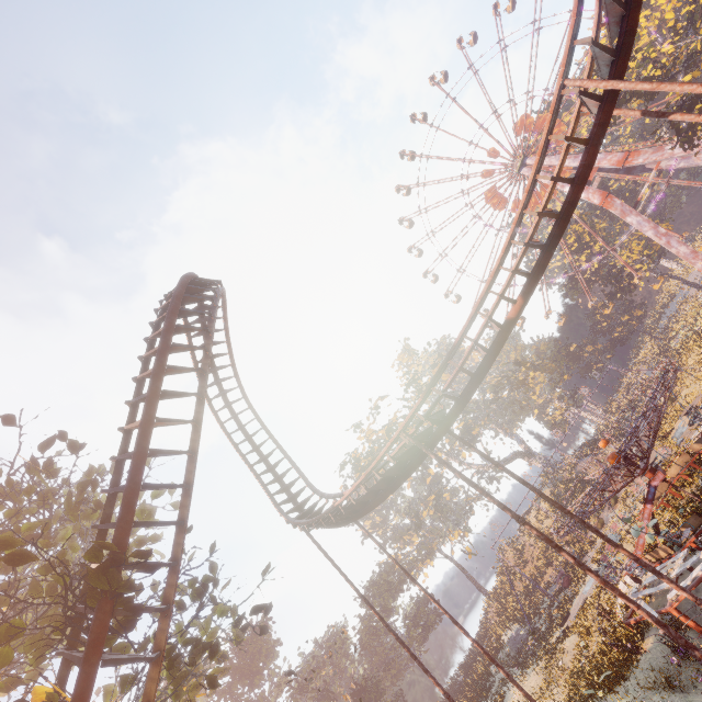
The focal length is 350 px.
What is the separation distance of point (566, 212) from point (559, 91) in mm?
2881

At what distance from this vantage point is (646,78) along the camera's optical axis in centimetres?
2917

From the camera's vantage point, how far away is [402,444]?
13.8 m

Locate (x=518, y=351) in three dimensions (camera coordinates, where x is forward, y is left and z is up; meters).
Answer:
(72.12, -34.37, -0.11)

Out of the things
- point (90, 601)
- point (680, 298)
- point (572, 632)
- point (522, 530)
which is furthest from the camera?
point (680, 298)

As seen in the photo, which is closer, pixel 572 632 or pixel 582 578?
pixel 572 632

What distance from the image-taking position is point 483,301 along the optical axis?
1058 cm

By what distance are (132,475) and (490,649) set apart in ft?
131

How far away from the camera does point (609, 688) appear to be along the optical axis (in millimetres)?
12383

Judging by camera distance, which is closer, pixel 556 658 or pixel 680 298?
pixel 556 658

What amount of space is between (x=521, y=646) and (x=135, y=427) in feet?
127

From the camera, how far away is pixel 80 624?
8477mm

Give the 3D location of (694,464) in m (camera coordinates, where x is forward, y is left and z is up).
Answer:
(17.55, -17.19, -5.68)

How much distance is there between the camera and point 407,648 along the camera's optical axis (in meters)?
13.1

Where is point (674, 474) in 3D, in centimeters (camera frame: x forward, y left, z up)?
(1816, -1671, -638)

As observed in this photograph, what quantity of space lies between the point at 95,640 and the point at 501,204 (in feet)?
199

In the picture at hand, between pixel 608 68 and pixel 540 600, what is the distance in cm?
4104

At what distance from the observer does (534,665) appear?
21.3 m

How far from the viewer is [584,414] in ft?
230

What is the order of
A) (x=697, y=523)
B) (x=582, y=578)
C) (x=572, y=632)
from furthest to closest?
(x=582, y=578)
(x=572, y=632)
(x=697, y=523)

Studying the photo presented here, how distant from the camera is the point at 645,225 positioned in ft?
128

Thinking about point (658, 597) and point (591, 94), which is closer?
point (591, 94)

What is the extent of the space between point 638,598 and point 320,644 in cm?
6948
